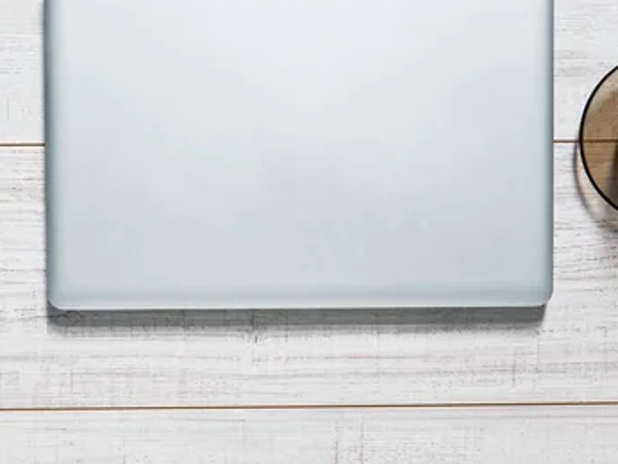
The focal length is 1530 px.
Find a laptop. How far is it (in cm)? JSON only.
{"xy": [299, 132], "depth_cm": 109.7}
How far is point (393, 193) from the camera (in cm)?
110.0
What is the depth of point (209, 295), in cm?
110.3
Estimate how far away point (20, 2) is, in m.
1.109
